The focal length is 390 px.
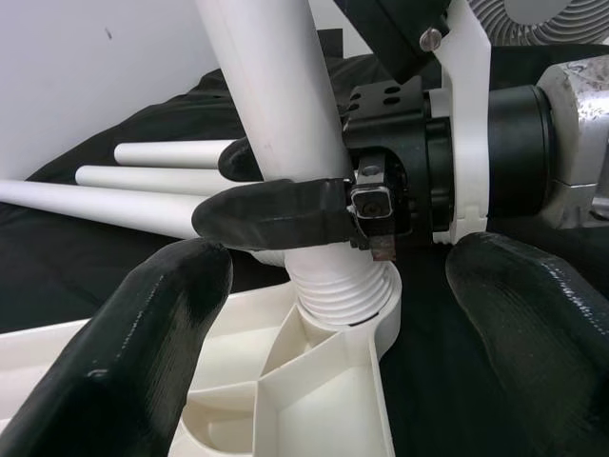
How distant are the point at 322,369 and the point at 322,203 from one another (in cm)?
9.6

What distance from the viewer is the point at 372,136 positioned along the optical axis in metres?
0.142

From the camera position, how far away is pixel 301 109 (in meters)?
0.139

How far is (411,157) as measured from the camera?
136 mm

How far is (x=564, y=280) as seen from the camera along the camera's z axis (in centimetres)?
6.7

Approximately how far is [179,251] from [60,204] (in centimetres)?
36.7

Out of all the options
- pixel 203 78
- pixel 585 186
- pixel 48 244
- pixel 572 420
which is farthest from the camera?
pixel 203 78

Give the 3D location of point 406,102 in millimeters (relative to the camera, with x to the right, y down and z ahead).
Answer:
(37, -47, 143)

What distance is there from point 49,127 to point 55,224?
0.454 ft

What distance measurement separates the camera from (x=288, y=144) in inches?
5.67

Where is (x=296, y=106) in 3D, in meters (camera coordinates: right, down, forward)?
(-0.004, -0.044, 0.138)

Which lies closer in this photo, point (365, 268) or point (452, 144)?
point (452, 144)

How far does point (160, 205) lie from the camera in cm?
31.9

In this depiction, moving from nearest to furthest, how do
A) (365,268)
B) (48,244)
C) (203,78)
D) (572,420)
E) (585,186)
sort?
(572,420) < (585,186) < (365,268) < (48,244) < (203,78)

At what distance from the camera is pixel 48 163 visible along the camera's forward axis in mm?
474

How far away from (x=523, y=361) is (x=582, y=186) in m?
0.083

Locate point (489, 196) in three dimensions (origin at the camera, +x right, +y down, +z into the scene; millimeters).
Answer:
(66, -11, 139)

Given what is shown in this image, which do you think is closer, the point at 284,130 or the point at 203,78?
the point at 284,130

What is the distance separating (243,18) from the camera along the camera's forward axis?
126 mm

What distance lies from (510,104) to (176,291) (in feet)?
0.414

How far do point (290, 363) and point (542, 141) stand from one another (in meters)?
0.139

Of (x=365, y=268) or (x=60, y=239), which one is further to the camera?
(x=60, y=239)

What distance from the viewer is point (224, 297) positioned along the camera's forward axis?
0.317ft
